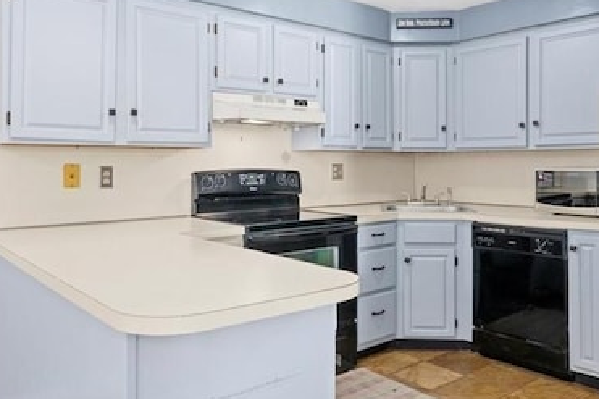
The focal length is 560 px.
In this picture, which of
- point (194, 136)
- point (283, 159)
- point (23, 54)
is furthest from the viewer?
point (283, 159)

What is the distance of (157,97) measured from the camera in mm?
2961

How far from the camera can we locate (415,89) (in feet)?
13.2

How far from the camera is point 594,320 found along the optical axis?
2.98 metres

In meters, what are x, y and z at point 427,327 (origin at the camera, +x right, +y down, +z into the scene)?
(0.84, 0.83, 3.69)

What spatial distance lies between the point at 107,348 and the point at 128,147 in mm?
1889

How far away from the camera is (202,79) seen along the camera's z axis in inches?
122

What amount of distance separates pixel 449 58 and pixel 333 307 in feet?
9.48

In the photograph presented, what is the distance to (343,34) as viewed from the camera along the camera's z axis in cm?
374

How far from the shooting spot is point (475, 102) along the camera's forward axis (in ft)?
12.6

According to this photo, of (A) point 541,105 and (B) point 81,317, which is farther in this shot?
(A) point 541,105

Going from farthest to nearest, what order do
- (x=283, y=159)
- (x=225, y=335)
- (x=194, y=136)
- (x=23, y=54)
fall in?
1. (x=283, y=159)
2. (x=194, y=136)
3. (x=23, y=54)
4. (x=225, y=335)

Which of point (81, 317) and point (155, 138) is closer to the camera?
point (81, 317)

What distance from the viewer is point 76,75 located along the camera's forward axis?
271cm

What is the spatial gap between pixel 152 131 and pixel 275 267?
4.98 feet

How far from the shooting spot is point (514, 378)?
3.22 meters

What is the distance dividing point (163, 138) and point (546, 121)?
2.32 m

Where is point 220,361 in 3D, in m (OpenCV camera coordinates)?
(-0.18, 0.38, 1.39)

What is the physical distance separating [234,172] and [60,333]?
1781 millimetres

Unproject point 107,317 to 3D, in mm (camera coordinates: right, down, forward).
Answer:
(-416, 254, 1293)

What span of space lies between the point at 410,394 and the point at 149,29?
2.34 metres

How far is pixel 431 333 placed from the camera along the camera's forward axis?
370cm

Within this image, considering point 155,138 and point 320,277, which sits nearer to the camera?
point 320,277
